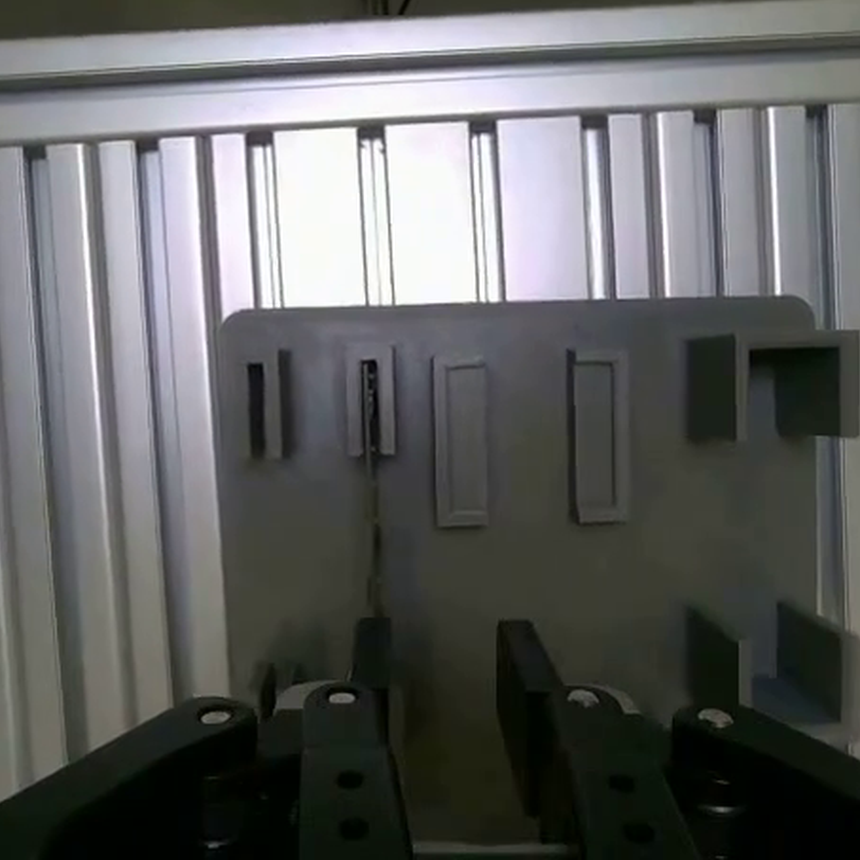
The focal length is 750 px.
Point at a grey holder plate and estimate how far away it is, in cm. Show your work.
Pixel: (593, 480)
Opposite edges: (226, 577), (815, 563)
Apparent span = √((815 - 226)² + (577 - 563)²) = 589 px
Actual span ≈ 20.8 cm
Depth = focal length × actual span / apparent span = 750 × 20.8 / 589 = 26.5 cm
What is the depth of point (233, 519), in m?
0.261
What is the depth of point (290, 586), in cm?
26.1
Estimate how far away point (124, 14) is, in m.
1.101
